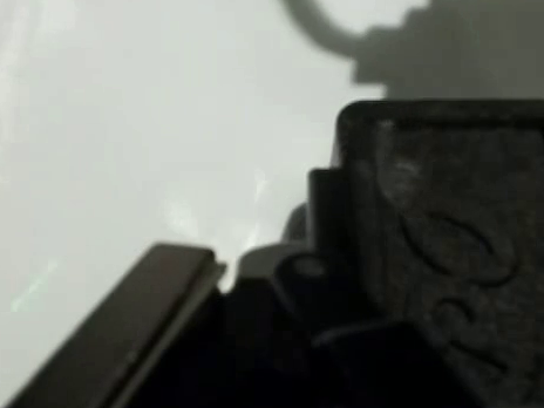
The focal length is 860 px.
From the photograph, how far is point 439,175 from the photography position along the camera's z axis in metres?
0.161

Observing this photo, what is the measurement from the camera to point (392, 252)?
0.153m

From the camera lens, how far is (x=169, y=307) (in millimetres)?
113

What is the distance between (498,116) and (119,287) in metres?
0.085

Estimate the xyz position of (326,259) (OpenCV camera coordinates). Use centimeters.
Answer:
(0.8, 0.8, 12.6)

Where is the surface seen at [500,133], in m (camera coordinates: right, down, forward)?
(0.045, -0.014, 0.166)

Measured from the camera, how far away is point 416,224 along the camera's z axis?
0.510ft

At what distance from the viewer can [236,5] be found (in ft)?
1.562

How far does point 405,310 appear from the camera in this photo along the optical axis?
14.7 centimetres

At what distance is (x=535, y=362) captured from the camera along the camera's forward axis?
0.143 meters

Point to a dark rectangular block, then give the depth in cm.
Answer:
(470, 250), 15.3 cm

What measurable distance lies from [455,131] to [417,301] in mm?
37

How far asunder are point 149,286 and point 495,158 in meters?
0.077

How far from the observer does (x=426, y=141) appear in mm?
165
